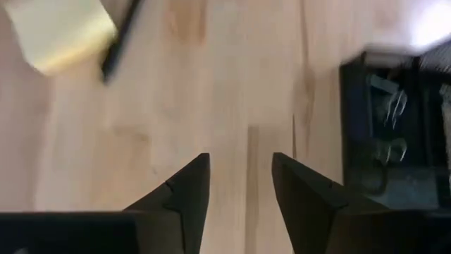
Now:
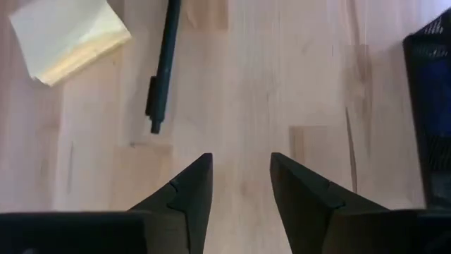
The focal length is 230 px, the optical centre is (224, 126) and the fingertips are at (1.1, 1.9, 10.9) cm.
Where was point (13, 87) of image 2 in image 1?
[11, 73]
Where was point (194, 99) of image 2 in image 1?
[171, 94]
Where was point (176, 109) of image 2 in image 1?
[155, 101]
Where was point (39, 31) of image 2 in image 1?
[40, 28]
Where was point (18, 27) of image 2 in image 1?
[19, 22]
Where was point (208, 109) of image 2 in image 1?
[182, 104]
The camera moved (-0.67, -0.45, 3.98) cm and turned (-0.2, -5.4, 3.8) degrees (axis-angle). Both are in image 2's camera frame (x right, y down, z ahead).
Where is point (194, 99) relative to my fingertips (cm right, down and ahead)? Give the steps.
Same point in image 1: (171, 94)
Lens distortion: small
Without the rotation = (171, 94) rotated by (0.2, 5.4, -3.8) degrees = (191, 97)
Shift in x = 191 - 194 = -3 px, too small to triangulate
Depth by eye ≈ 17.6 cm
Right of the camera = (x - centre x) · depth / focal length = (194 - 224) · 17.6 / 230 = -2.3 cm
Down from the camera = (y - centre y) · depth / focal length = (99 - 126) · 17.6 / 230 = -2.1 cm
Offset = (right, down, depth) - fingertips = (-2.3, -2.1, 17.6) - (1.1, 1.9, 10.9) = (-3.4, -4.0, 6.7) cm
Is that point where the fingertips would close? no
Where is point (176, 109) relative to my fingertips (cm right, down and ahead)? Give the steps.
Same point in image 1: (155, 101)
Lens distortion: small
Without the rotation = (155, 101) rotated by (0.2, 5.4, -3.8) degrees = (177, 105)
Shift in y = 105 - 109 = -4 px, too small to triangulate
Depth by eye ≈ 17.6 cm
Right of the camera = (x - centre x) · depth / focal length = (176 - 224) · 17.6 / 230 = -3.7 cm
Down from the camera = (y - centre y) · depth / focal length = (109 - 126) · 17.6 / 230 = -1.3 cm
Offset = (right, down, depth) - fingertips = (-3.7, -1.3, 17.6) - (1.1, 1.9, 10.9) = (-4.8, -3.2, 6.7) cm
Is that point where the fingertips would close? no
